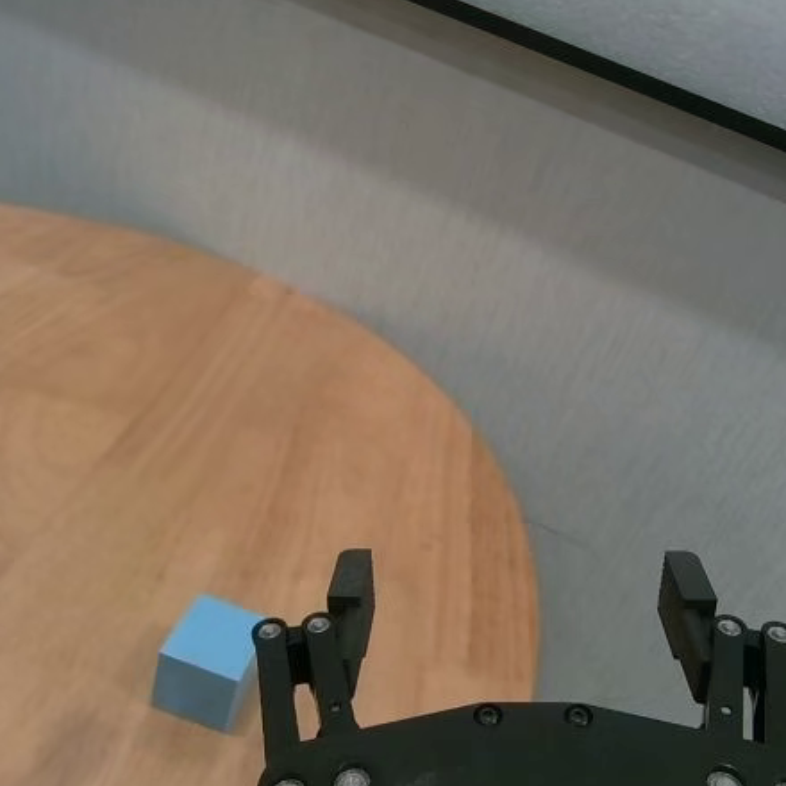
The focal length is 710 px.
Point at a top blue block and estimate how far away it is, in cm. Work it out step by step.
Position in the image: (211, 640)
Edges: (201, 669), (227, 602)
Span in pixels = sqrt((227 - 201)^2 + (669 - 602)^2) = 72 px
Actual span ≈ 2.7 cm
Distance from the camera = focal length * actual span / span in pixels = 710 * 2.7 / 72 = 26.6 cm
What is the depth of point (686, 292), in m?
0.513
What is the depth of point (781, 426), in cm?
53.2
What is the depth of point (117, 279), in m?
0.510
